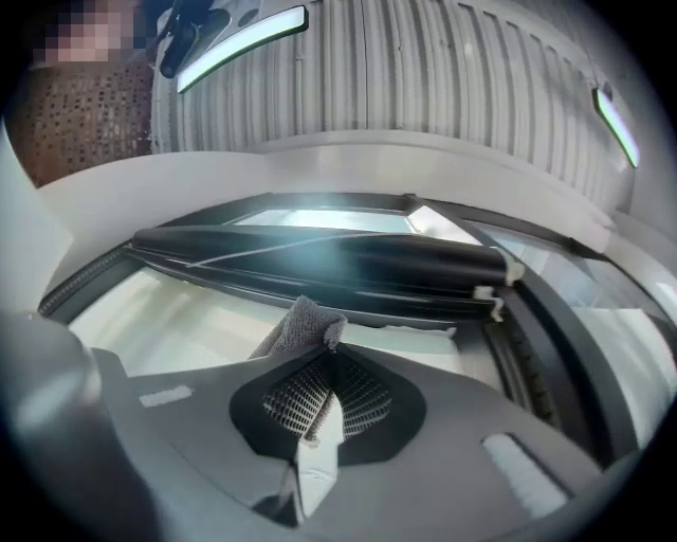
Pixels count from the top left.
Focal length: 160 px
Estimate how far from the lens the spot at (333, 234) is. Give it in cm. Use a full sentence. Measured from the camera, the spot at (333, 234) is 17.6 cm away.
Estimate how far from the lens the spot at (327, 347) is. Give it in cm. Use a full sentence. Measured from the camera, the spot at (327, 347) is 9.7 cm away.
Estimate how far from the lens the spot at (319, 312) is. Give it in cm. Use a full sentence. Measured from the camera, the spot at (319, 312) is 11.4 cm away.
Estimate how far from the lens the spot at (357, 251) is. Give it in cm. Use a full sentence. Measured from the camera, the spot at (357, 251) is 15.9 cm away.
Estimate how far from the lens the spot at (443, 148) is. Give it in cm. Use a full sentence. Measured from the camera, the spot at (443, 148) is 71.5 cm away.
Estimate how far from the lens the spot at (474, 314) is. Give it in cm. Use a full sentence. Measured from the camera, the spot at (474, 314) is 12.7 cm away.
